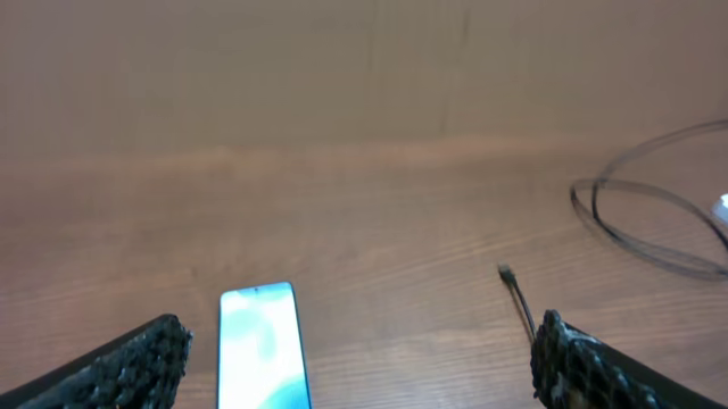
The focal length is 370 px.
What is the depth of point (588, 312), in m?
0.401
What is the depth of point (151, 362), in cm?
8.1
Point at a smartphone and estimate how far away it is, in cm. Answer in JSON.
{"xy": [262, 370], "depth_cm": 32.2}
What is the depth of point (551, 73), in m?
0.643
